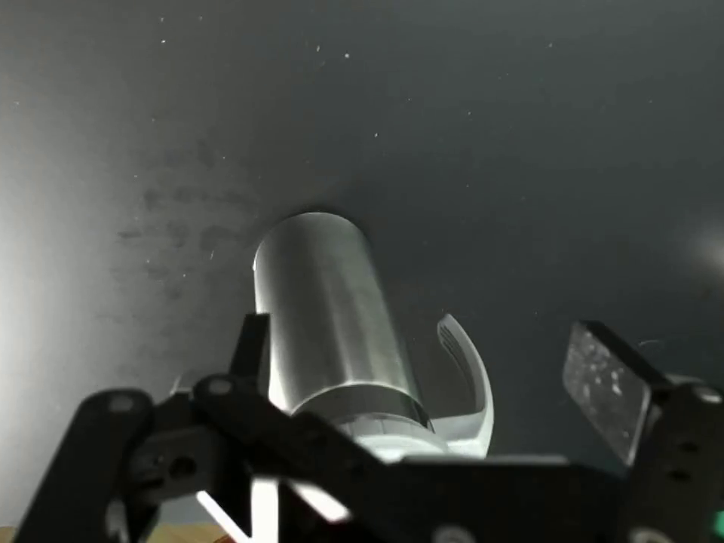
Point to the flask, then give the depth in cm. Answer n/a if you can't see it.
<326, 301>, 32.6 cm

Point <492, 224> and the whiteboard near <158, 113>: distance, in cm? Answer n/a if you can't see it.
n/a

Estimate the camera's range to point <590, 248>. (in cm)
49.9 cm

Locate the lid with one point. Answer n/a if you can't see it.
<395, 437>

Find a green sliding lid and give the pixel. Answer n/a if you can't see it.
n/a

